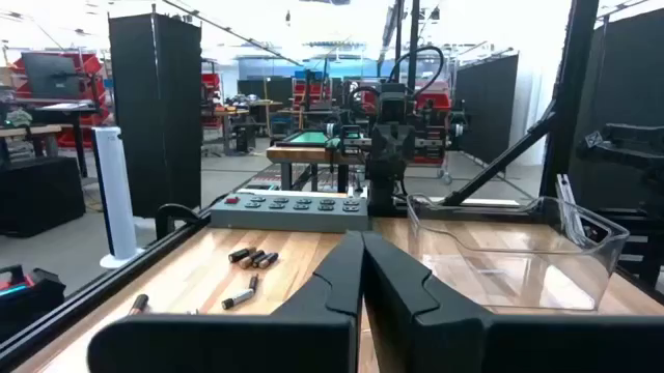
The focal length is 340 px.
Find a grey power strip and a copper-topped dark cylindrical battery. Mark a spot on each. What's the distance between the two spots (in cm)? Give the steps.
Grey power strip: at (280, 212), depth ≈ 66.7 cm
Copper-topped dark cylindrical battery: at (245, 263), depth ≈ 53.1 cm
Offset across the image ≈ 7.9 cm
Depth offset = 66.7 - 53.1 = 13.6 cm
Straight-line distance = √(offset across the image² + depth offset²) = √(7.9² + 13.6²) = 15.7 cm
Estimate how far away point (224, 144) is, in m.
5.741
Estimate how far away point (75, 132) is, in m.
3.507
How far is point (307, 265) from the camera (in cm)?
53.5
